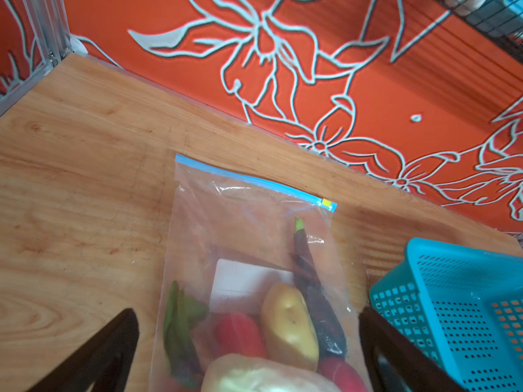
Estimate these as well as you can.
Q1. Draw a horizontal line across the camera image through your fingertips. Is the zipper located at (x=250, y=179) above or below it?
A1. Above.

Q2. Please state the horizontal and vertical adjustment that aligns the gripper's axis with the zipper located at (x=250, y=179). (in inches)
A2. 0.4 inches right, then 2.2 inches down.

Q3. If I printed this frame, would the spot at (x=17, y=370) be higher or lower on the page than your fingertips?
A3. Lower.

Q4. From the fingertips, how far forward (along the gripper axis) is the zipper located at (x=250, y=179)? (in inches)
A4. 10.3 inches.

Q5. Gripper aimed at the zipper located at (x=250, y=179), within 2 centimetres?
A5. No.

